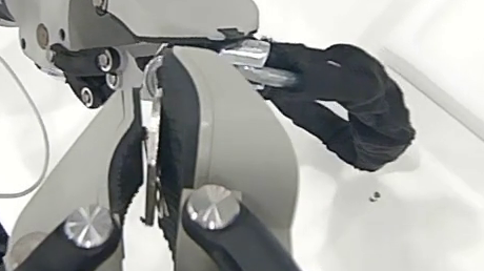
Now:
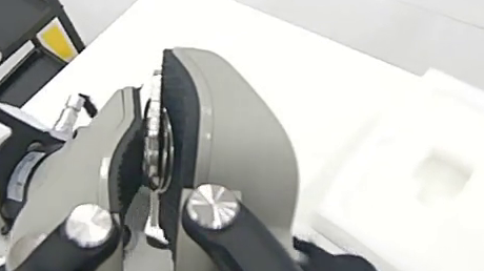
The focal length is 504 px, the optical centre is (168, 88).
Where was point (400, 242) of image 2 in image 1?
[483, 83]
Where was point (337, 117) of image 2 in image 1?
out of view
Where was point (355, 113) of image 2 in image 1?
out of view
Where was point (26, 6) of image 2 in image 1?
out of view
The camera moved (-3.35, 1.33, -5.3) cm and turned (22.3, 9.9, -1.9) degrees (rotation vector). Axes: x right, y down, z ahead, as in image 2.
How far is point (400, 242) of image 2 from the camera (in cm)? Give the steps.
Match in image 1: (483, 83)
Lens distortion: too large to triangulate
Depth: about 42.4 cm
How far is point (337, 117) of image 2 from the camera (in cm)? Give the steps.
Match in image 1: out of view, so can't triangulate
Depth: about 54.8 cm
